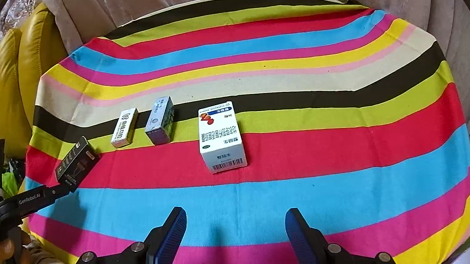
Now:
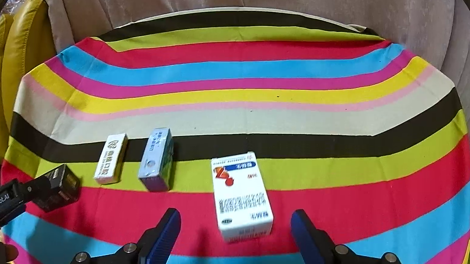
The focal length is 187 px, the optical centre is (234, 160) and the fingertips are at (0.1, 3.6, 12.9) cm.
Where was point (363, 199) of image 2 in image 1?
[341, 140]
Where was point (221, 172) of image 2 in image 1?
[205, 116]
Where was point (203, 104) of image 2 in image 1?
[199, 79]
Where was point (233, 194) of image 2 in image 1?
[212, 129]
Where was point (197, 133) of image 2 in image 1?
[193, 100]
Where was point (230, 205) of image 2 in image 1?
[209, 136]
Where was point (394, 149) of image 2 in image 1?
[376, 101]
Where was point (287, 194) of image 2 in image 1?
[264, 135]
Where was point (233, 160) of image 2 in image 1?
[215, 107]
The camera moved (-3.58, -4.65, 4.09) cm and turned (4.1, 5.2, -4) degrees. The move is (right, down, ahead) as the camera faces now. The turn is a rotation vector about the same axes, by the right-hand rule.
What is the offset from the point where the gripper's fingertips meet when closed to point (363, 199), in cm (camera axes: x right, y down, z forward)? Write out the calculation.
In image 1: (341, 140)
Lens distortion: too large to triangulate
Estimated depth ≈ 17.5 cm
Right of the camera ≈ 15.0 cm
Down from the camera ≈ 4.5 cm
From the fingertips = (right, down, depth) − fingertips = (15.0, 4.5, 17.5) − (0.1, 3.6, 12.9) = (14.9, 0.9, 4.6) cm
Between the fingers? no
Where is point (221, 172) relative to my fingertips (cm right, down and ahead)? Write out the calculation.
In image 1: (205, 116)
Lens distortion: small
With the camera's turn undone = (205, 116) rotated by (-4.1, -5.2, 4) degrees = (191, 127)
Parallax in y = 127 − 172 = -45 px
Pixels from centre = 127 − 160 = -33 px
Depth = (focal length × move down − pixels from centre × move ahead) ÷ parallax = (187 × (-4.65) − (-33) × 4.09) ÷ (-45) = (-869.55 − (-134.97)) ÷ (-45) = -734.58 ÷ (-45) = 16.3 cm
Right of the camera = (x − centre x) × depth ÷ focal length = (221 − 234) × 16.3 ÷ 187 = -1.1 cm
Down from the camera = (y − centre y) × depth ÷ focal length = (172 − 160) × 16.3 ÷ 187 = 1.0 cm
From the fingertips = (right, down, depth) − fingertips = (-1.1, 1.0, 16.3) − (0.1, 3.6, 12.9) = (-1.2, -2.6, 3.4) cm
Between the fingers? no
